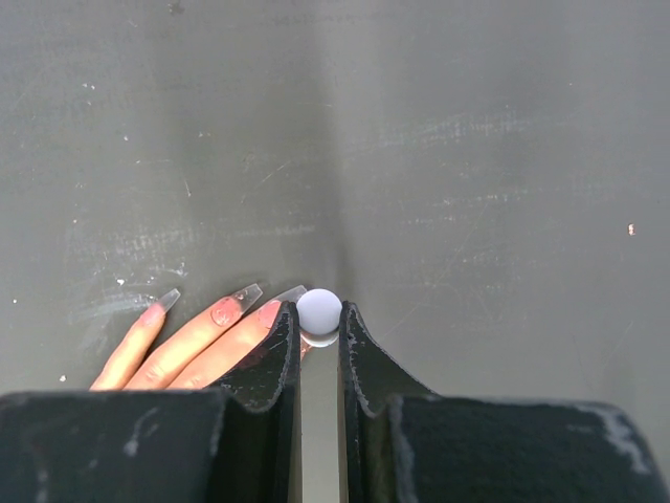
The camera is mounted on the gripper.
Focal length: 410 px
Judging by the image, how wide do you think the small round pale grey knob at (x=319, y=306) is? In centimetres, please. -> Probably around 1.4 centimetres.
